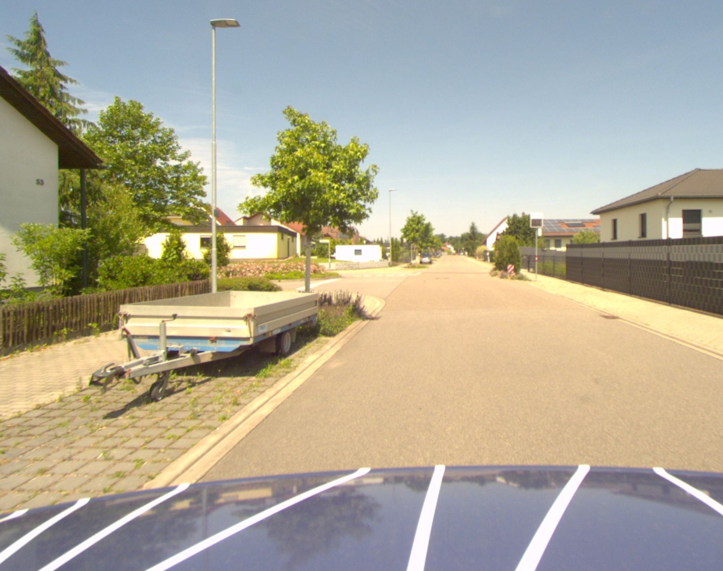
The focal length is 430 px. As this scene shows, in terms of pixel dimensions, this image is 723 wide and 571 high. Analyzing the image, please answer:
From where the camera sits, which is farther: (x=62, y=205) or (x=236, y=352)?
(x=62, y=205)

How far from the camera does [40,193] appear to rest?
1132 cm

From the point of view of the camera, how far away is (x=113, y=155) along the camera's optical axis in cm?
2489

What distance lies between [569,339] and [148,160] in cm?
2851

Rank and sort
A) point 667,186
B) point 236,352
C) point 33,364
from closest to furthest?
1. point 236,352
2. point 33,364
3. point 667,186

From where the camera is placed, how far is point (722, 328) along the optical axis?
7997mm

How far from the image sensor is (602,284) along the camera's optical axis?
15.3m

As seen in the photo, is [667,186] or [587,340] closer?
[587,340]

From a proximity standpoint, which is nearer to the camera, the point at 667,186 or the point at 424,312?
the point at 424,312

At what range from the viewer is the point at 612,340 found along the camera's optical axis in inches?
302

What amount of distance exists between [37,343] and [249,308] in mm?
3086

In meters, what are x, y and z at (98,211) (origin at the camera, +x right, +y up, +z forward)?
(-8.02, 2.42, 15.21)

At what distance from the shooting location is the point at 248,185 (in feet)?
32.3

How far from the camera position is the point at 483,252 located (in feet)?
251

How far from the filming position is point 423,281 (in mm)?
22439

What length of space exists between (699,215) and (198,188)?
97.2 ft

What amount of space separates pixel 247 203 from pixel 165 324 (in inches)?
169

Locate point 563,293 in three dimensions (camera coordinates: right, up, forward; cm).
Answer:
(831, -36, 1623)

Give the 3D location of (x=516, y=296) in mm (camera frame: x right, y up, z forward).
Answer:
(6021, -425, 15497)

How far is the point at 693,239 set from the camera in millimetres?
19349

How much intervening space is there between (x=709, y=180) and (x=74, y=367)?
29.3 m

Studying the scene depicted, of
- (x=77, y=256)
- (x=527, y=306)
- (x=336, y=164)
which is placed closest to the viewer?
(x=336, y=164)

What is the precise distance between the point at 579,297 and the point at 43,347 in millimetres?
14526
